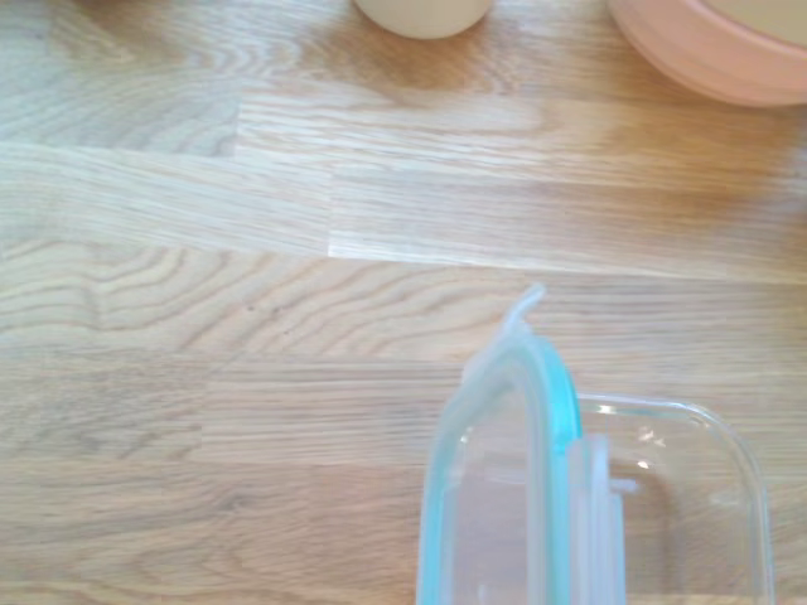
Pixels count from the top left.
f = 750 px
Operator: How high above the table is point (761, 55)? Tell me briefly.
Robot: Point (761, 55) is 7.3 centimeters above the table.
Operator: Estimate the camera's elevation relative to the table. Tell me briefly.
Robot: The camera is 34.4 centimeters above the table.
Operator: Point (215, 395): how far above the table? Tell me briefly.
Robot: Measured up from the table, point (215, 395) is at 0.0 centimeters.
